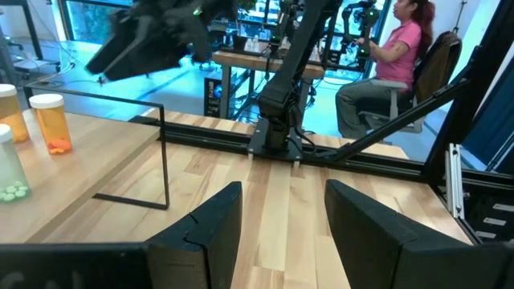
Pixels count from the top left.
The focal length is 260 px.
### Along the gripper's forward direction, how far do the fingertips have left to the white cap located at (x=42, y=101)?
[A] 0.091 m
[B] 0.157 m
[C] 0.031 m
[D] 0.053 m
B

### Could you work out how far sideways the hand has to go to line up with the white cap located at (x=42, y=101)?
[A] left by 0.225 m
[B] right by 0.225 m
A

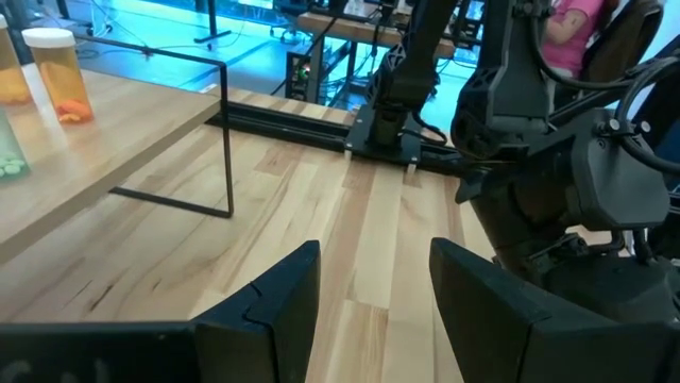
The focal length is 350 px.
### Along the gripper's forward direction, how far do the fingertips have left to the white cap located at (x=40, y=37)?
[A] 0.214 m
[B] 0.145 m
B

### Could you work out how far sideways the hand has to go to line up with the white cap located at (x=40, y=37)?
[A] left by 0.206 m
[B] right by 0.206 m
A

